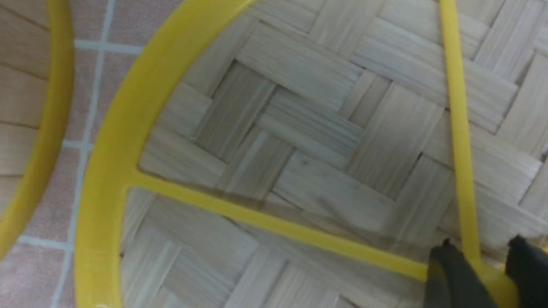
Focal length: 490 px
In this photo, does the spot at pixel [325, 145] lie less than 220 mm from the point the shot was taken from? Return a boolean. Answer: true
Depth check: which is nearer the camera, the spot at pixel [148, 298] or the spot at pixel [28, 191]? Answer: the spot at pixel [148, 298]
Work out how far the spot at pixel [195, 143] is from the camera's viewpoint. Answer: approximately 150 mm
Give me the depth of the spot at pixel [379, 140]. Answer: approximately 139 mm
Along the viewing direction, how far away is the spot at pixel [165, 141]? Answer: approximately 152 mm
Not the pixel distance, the real one: how far is the spot at pixel [148, 298] from the spot at pixel [28, 191]? Answer: approximately 91 mm
